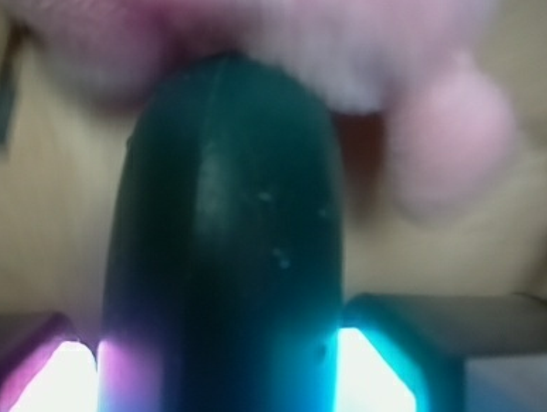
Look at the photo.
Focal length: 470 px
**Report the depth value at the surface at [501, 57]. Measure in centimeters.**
10.3 cm

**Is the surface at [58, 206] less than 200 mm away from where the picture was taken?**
Yep

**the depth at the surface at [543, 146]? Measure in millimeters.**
106 mm

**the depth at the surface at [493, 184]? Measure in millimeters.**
103 mm

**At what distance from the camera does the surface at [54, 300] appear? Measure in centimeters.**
8.8 cm

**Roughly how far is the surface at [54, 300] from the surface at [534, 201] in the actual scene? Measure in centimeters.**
10.2 cm

